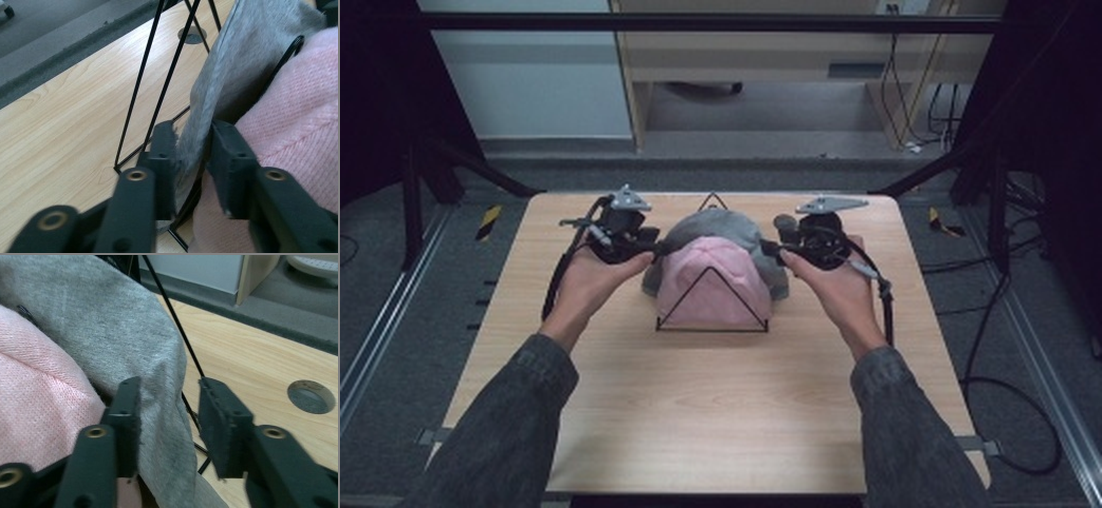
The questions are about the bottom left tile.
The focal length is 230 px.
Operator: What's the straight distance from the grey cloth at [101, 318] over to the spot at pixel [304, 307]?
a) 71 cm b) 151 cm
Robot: b
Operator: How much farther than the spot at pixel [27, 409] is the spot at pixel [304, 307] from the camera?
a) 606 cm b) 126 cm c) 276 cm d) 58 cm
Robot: b
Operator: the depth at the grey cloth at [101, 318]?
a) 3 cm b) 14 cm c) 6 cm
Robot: b
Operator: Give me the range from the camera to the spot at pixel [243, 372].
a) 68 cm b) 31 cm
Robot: b
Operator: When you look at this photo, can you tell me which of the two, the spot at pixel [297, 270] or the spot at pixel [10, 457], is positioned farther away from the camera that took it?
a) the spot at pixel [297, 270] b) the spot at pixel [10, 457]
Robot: a
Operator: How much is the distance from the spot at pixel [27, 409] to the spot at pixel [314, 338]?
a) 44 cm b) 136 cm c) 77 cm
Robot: b
